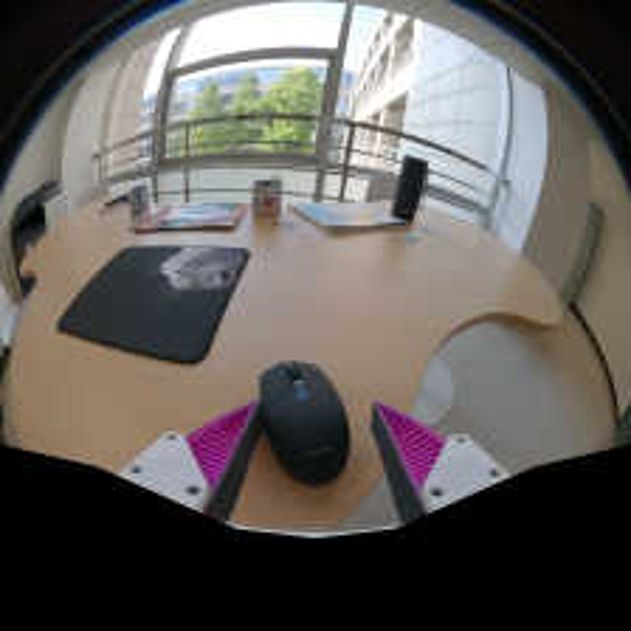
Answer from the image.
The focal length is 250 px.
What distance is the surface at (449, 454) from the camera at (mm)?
About 81 millimetres.

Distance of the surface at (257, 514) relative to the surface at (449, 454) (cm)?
About 14.0 centimetres.

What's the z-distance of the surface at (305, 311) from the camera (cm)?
About 30.8 centimetres.

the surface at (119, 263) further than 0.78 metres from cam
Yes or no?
No.

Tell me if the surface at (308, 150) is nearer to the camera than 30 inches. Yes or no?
No.

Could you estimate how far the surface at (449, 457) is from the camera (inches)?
About 3.1 inches.

